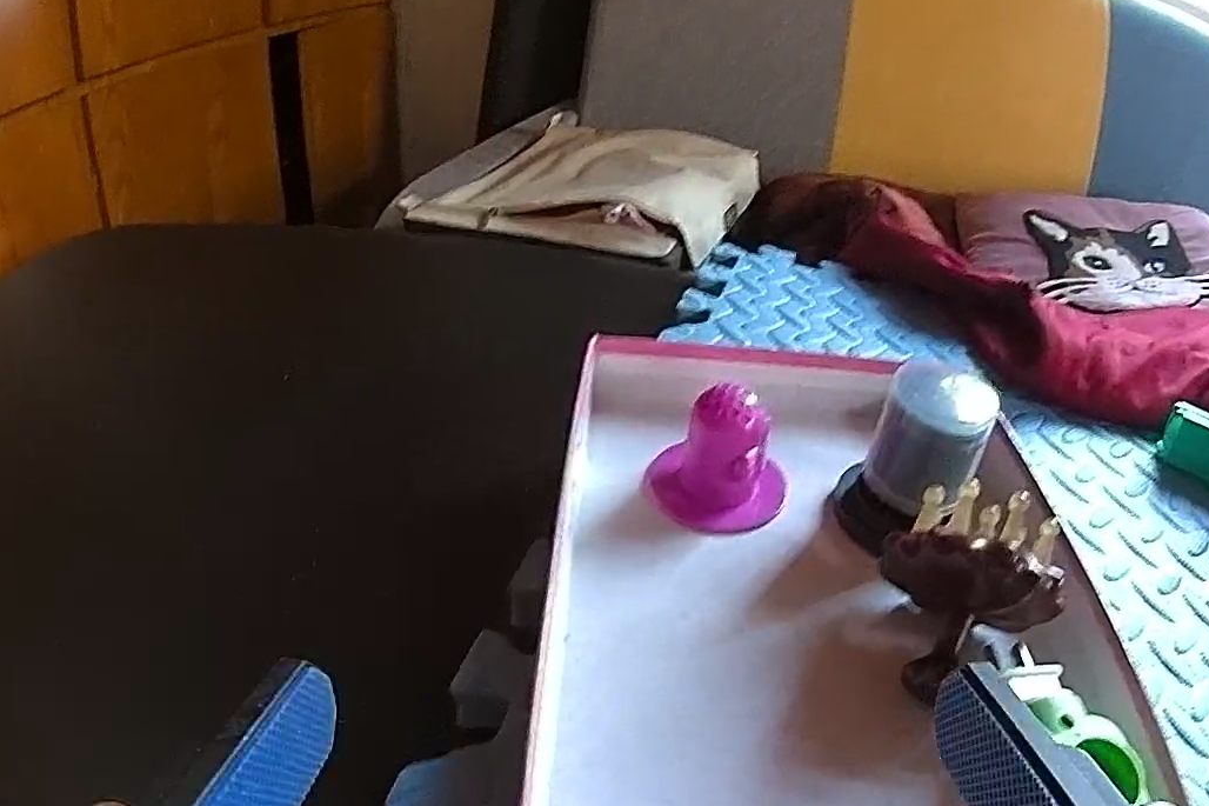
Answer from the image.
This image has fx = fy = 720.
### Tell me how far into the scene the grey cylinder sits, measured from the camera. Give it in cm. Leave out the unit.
24.0

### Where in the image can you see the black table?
x=169, y=475

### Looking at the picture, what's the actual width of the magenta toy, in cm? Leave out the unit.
5.0

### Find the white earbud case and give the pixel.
not in frame

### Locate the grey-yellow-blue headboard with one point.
x=934, y=52

